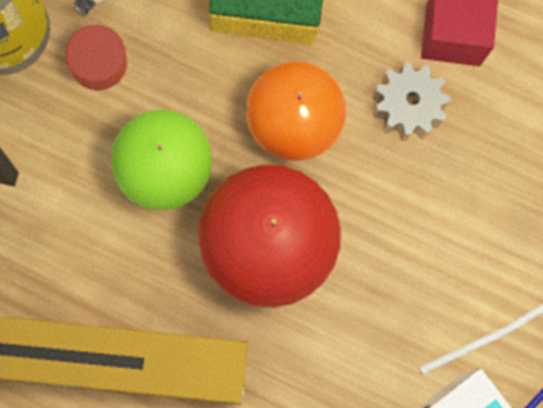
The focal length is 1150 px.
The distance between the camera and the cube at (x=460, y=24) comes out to 712 millimeters.
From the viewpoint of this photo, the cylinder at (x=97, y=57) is 713 millimeters away.
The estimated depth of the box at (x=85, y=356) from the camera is 657 millimeters.
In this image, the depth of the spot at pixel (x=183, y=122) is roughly 681 millimeters.
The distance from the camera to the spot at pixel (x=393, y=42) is 748 millimeters.
